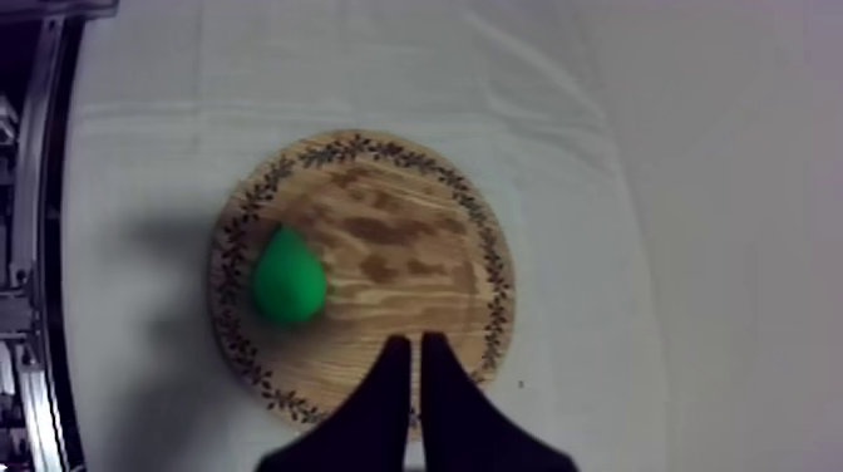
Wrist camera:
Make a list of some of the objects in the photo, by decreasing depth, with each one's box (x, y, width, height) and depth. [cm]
1. round wooden board: [209, 131, 305, 307], 47.6 cm
2. white tablecloth: [63, 0, 603, 472], 39.9 cm
3. green pear-shaped object: [251, 227, 75, 98], 36.5 cm

